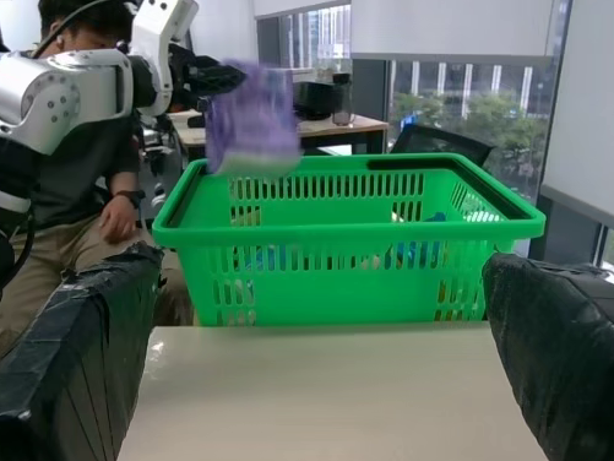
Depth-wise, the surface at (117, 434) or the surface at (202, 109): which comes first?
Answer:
surface at (117, 434)
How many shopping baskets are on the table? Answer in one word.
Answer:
One
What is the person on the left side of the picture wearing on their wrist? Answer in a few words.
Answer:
A dark watch or band
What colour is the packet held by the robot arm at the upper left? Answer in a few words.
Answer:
Purple and white
